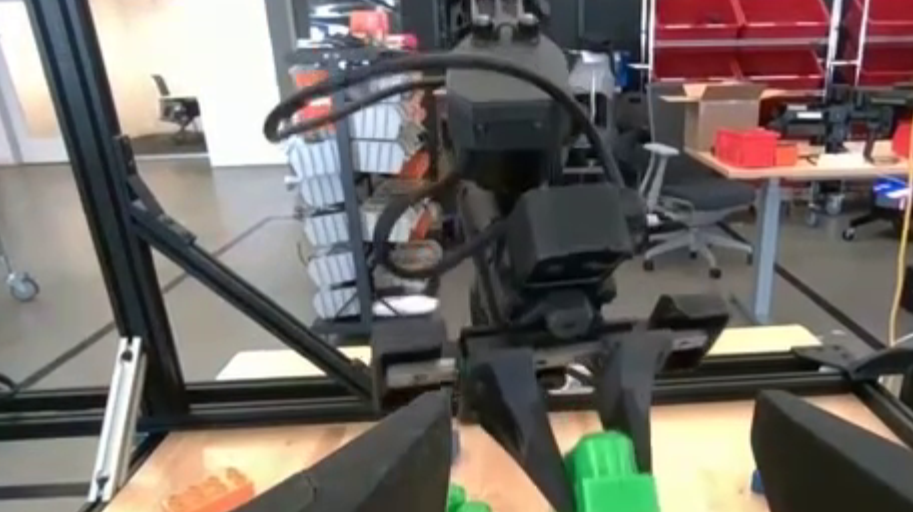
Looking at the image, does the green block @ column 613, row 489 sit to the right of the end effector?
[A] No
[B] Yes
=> B
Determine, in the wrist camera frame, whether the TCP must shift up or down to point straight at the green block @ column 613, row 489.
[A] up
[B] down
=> B
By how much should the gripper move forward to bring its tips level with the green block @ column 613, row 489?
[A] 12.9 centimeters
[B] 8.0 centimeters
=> A
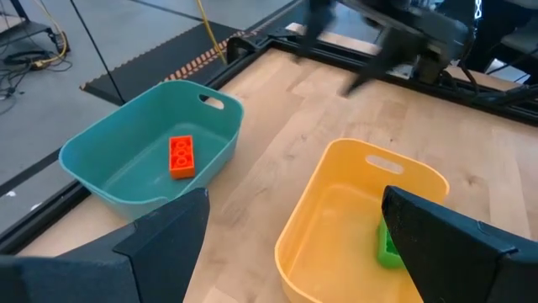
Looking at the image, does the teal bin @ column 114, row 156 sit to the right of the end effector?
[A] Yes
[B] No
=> B
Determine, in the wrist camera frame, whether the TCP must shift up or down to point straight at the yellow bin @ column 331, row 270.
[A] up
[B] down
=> B
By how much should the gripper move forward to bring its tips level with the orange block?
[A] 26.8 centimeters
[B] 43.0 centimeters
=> A
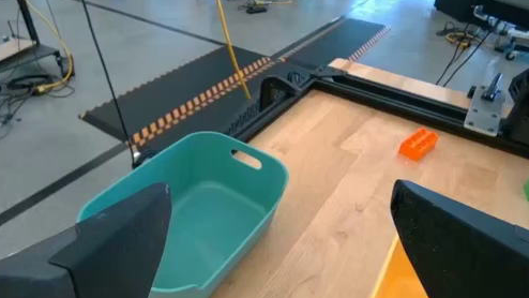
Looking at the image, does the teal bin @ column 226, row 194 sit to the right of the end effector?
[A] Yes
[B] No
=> B
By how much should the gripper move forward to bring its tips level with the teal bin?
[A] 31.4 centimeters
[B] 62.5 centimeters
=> A
